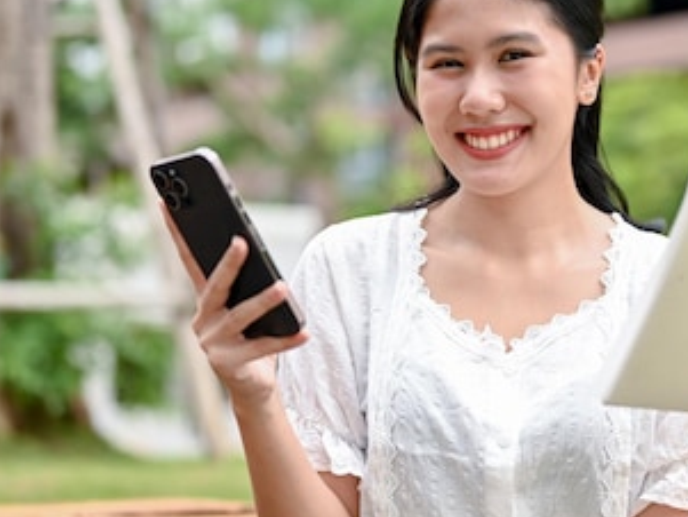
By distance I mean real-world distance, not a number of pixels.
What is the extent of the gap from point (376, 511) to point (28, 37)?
610 centimetres

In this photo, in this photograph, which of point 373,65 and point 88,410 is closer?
point 88,410

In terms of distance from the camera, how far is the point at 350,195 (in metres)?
21.1

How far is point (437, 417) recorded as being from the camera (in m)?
1.69

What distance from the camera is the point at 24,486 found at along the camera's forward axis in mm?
5878

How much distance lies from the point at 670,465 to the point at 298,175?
60.0ft

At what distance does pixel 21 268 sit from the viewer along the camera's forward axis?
764cm

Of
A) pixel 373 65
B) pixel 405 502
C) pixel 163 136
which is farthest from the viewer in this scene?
pixel 373 65

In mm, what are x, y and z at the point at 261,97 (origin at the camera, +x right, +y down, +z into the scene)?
(-834, -1637, 19810)

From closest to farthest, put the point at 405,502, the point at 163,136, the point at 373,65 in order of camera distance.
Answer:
the point at 405,502, the point at 163,136, the point at 373,65

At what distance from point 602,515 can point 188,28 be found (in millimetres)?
17535

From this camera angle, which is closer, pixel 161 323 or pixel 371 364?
pixel 371 364

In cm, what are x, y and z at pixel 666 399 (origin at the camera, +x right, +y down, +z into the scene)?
(24, 11, 146)

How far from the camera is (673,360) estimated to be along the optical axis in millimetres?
1440

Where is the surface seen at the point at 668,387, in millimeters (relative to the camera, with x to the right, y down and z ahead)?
(244, 97, 1456)

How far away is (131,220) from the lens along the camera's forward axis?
794 cm

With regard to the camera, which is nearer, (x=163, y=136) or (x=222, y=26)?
(x=163, y=136)

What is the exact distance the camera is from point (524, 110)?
1709 millimetres

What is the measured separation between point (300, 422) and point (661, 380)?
43cm

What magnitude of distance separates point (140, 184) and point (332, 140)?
40.9 ft

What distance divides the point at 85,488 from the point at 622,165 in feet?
39.6

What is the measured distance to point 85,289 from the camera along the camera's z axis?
6.48 metres

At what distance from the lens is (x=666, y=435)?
5.59 feet
